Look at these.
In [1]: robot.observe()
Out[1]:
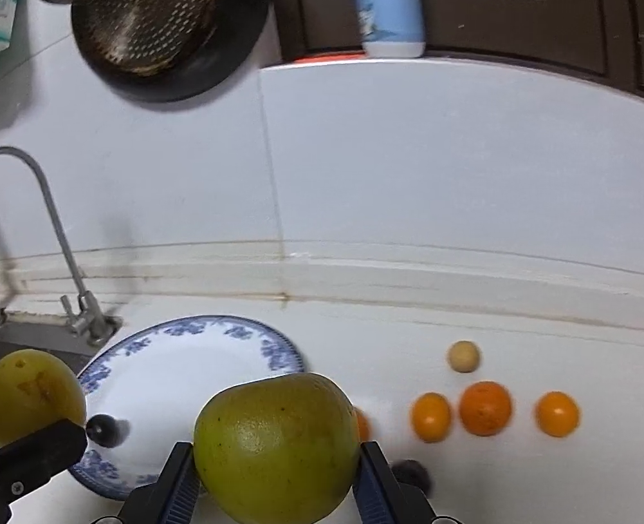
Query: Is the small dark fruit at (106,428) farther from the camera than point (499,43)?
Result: Nope
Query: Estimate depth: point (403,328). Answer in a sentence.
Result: Point (403,328) has a depth from the camera of 0.374 m.
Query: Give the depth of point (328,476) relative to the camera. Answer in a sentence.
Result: Seen from the camera, point (328,476) lies at a depth of 0.087 m.
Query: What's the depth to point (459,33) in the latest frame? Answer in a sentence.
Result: The range from the camera to point (459,33) in the latest frame is 0.348 m.
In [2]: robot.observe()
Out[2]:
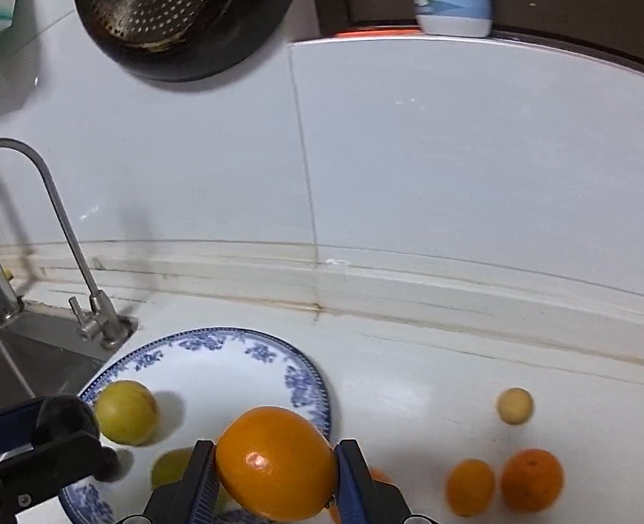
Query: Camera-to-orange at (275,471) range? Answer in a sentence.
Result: In camera coordinates, the orange at (275,471) has a depth of 0.094 m.
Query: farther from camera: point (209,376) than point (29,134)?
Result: Nope
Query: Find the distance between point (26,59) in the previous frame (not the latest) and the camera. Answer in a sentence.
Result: The depth of point (26,59) in the previous frame (not the latest) is 0.362 m.
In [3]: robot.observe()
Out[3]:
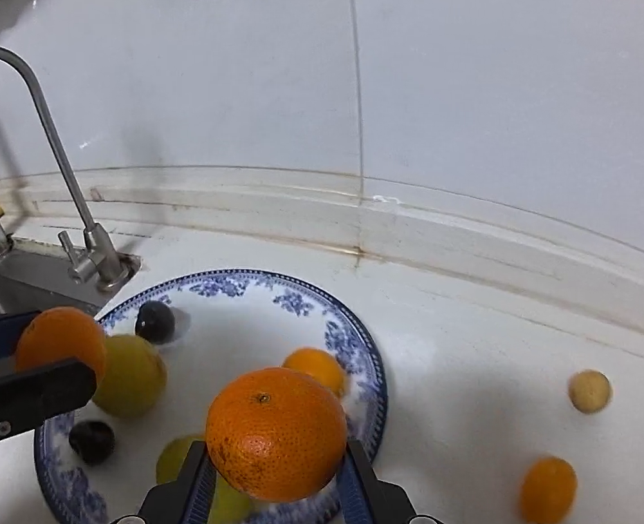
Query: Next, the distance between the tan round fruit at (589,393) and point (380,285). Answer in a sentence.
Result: The Euclidean distance from the tan round fruit at (589,393) to point (380,285) measures 0.167 m.
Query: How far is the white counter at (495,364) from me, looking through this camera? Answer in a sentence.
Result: The distance from the camera to the white counter at (495,364) comes out to 0.232 m.
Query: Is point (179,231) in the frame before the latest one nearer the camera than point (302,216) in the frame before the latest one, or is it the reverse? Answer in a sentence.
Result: Looking at point (179,231) in the frame before the latest one and point (302,216) in the frame before the latest one, the camera sits closer to point (302,216) in the frame before the latest one.
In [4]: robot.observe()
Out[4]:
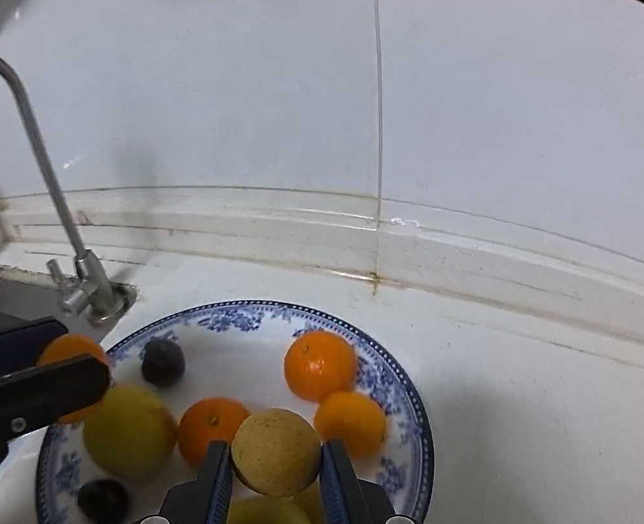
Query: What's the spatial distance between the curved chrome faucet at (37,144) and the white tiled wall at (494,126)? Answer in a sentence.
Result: The curved chrome faucet at (37,144) and the white tiled wall at (494,126) sit about 0.303 m from each other.
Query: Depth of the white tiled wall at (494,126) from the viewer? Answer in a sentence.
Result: From the viewpoint of this photo, the white tiled wall at (494,126) is 0.230 m away.
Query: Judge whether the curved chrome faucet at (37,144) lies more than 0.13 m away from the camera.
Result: Yep
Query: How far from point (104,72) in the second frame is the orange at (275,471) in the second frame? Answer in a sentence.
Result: The orange at (275,471) in the second frame and point (104,72) in the second frame sit about 0.408 m from each other.
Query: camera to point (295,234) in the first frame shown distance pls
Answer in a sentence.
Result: The camera depth at point (295,234) in the first frame shown is 0.419 m.
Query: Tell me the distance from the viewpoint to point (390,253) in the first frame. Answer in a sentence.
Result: The distance from the camera to point (390,253) in the first frame comes out to 0.403 m.
